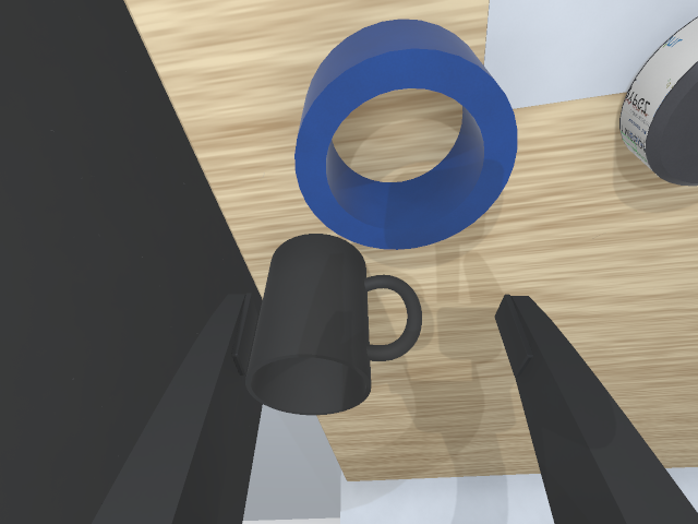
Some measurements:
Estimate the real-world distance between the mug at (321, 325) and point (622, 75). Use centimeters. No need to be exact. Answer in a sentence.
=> From the mug at (321, 325) to point (622, 75) it is 21 cm.
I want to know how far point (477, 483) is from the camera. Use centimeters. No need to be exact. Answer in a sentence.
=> In this image, the depth of point (477, 483) is roughly 65 cm.
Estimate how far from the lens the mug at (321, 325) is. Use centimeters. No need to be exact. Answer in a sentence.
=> The mug at (321, 325) is at a depth of 22 cm.
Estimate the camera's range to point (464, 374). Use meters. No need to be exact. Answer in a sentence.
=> The estimated depth of point (464, 374) from the camera is 0.42 m.
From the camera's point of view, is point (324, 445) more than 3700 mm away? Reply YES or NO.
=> NO.
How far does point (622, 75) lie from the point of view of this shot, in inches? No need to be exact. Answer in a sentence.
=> From the lens, point (622, 75) is about 8 in away.
